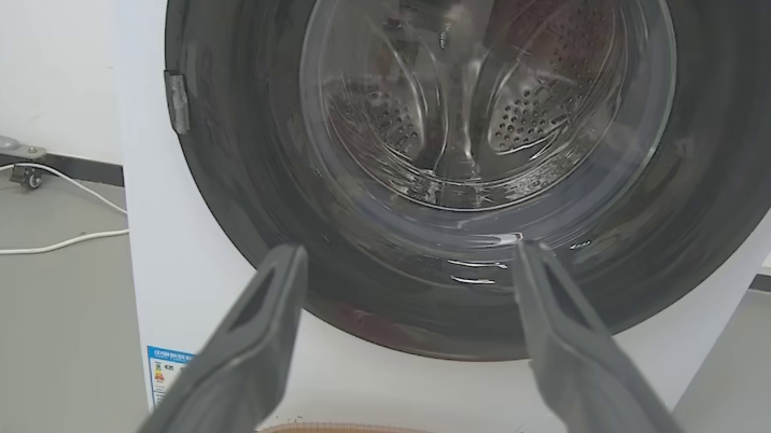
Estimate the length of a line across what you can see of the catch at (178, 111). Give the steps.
Actual size: about 4.5 cm
Edge pixels: (174, 75), (181, 134)
Size in pixels = sqrt((181 - 174)^2 + (134 - 75)^2) = 59 px
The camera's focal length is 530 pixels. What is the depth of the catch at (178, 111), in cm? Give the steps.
Distance = focal length * actual size / size in pixels = 530 * 4.5 / 59 = 40.4 cm
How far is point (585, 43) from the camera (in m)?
0.432
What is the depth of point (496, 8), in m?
0.427
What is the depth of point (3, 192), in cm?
105.9
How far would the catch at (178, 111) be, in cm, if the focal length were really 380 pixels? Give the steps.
Distance = focal length * actual size / size in pixels = 380 * 4.5 / 59 = 29.0 cm
